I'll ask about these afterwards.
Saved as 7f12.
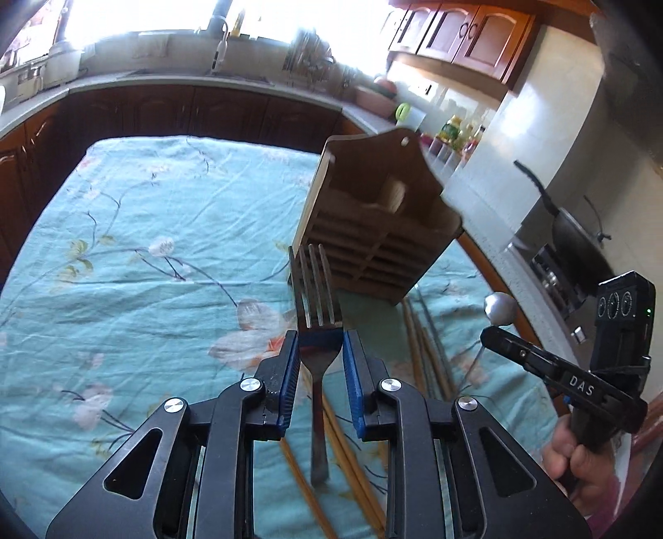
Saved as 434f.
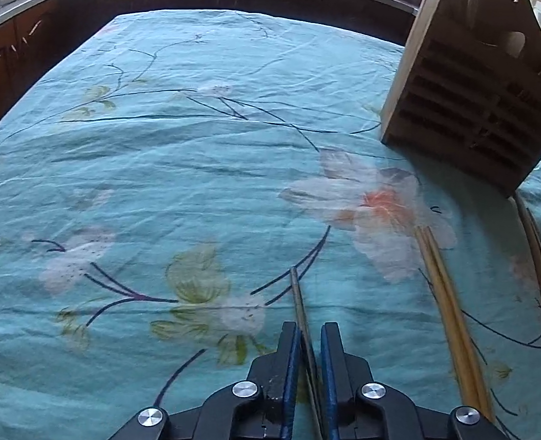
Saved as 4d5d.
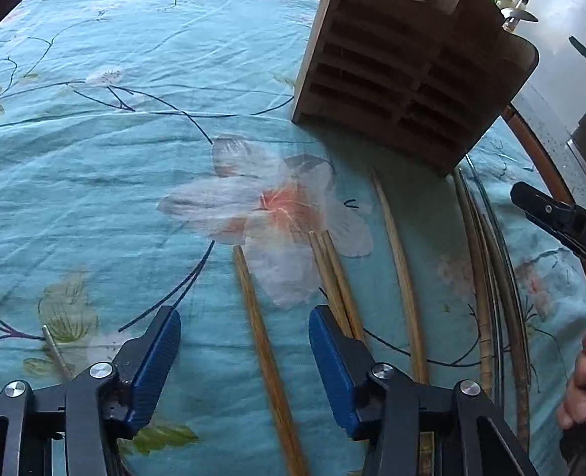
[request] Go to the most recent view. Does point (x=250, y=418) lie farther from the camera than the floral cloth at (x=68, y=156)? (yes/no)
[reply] no
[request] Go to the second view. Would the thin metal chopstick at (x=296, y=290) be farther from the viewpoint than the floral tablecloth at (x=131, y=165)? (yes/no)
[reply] no
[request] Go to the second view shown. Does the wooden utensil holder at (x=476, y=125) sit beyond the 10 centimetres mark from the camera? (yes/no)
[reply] yes
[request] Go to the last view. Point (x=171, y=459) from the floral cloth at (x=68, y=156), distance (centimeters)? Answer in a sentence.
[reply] Measured point to point, point (x=171, y=459) and the floral cloth at (x=68, y=156) are 16.5 centimetres apart.
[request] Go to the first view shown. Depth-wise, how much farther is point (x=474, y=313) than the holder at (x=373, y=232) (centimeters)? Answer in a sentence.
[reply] The difference in camera distance, point (x=474, y=313) minus the holder at (x=373, y=232), is 12.7 centimetres.
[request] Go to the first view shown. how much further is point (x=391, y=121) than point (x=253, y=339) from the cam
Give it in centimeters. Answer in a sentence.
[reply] Behind point (x=253, y=339), at a greater camera distance, sits point (x=391, y=121), by 111.4 centimetres.
